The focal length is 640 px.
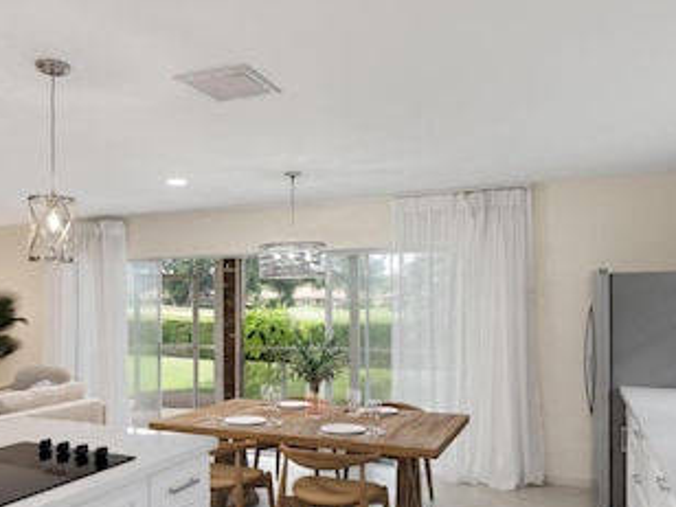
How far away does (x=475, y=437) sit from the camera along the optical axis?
516 centimetres

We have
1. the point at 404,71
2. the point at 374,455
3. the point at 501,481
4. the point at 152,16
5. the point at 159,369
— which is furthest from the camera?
the point at 159,369

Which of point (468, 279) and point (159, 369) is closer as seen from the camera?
point (468, 279)

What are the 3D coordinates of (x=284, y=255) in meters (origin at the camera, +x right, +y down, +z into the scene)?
(-0.40, 0.03, 4.55)

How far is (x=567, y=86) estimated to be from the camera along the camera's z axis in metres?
2.94

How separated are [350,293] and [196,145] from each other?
256cm

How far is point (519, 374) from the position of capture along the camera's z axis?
5.12 metres

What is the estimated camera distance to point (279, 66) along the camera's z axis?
2612mm

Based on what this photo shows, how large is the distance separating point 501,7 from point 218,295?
5811 mm

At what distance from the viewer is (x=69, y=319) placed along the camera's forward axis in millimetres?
6860

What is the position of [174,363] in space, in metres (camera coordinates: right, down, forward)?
(-1.95, 1.31, 7.41)

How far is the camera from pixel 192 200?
5890mm

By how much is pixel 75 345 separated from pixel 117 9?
5544 millimetres

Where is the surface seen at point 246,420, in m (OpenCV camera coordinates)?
(-0.56, 1.01, 3.79)

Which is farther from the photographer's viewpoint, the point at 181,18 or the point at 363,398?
the point at 363,398

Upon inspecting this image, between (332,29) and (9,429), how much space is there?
83.2 inches

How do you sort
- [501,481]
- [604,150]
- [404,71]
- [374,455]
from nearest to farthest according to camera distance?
[404,71] < [374,455] < [604,150] < [501,481]

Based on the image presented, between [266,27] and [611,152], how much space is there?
2.79 meters

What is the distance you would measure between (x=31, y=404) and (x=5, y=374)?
3566 mm

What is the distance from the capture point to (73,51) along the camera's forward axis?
2390mm

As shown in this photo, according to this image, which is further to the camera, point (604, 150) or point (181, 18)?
point (604, 150)

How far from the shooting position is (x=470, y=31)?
7.66ft

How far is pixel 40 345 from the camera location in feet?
23.5
